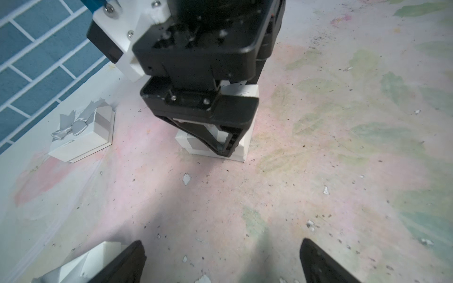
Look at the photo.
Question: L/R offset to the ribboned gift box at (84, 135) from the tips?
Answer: 185 millimeters to the left

